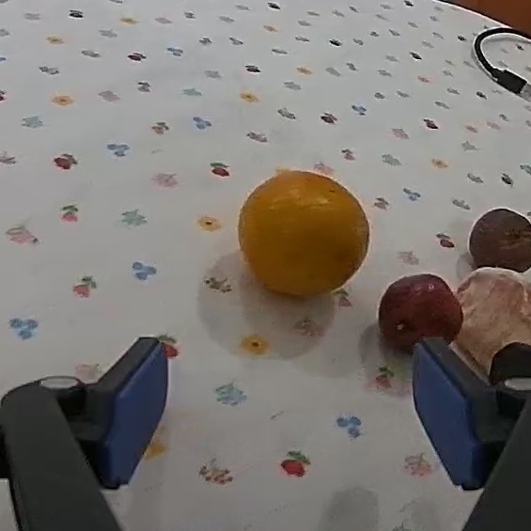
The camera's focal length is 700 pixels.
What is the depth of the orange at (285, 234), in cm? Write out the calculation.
Actual span ≈ 3.8 cm
Endpoints: (239, 234), (368, 234)
Span in pixels = 368 − 239 = 129 px
Depth = focal length × actual span ÷ span in pixels = 700 × 3.8 ÷ 129 = 20.6 cm
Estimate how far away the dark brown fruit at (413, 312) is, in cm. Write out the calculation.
Actual span ≈ 2.4 cm
Endpoints: (379, 321), (458, 301)
Span in pixels = √((458 − 379)² + (321 − 301)²) = 81 px
Depth = focal length × actual span ÷ span in pixels = 700 × 2.4 ÷ 81 = 20.7 cm
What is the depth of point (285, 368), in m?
0.188
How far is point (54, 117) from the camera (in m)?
0.245
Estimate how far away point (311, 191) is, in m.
0.202
